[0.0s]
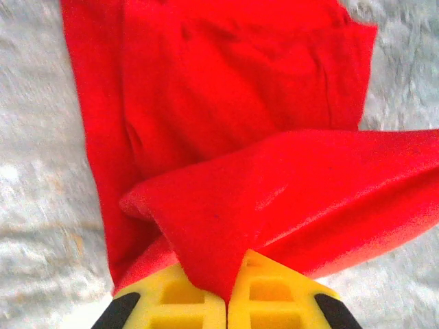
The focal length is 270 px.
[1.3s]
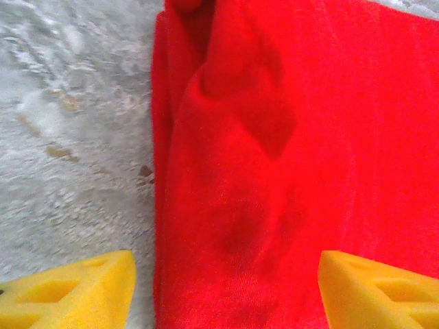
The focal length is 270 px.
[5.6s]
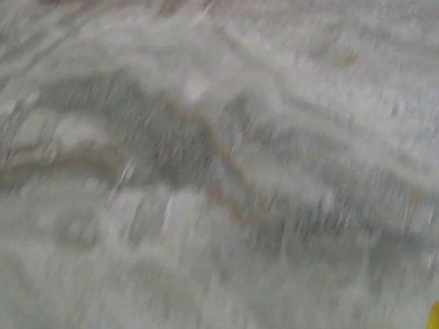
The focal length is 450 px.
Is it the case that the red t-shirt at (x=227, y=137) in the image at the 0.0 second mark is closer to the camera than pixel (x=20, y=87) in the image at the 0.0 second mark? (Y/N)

N

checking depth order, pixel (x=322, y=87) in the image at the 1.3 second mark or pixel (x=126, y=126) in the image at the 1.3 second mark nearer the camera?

pixel (x=126, y=126) in the image at the 1.3 second mark

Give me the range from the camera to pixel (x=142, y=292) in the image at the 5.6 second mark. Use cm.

14.7

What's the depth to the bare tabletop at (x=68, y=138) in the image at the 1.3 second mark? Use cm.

10.6

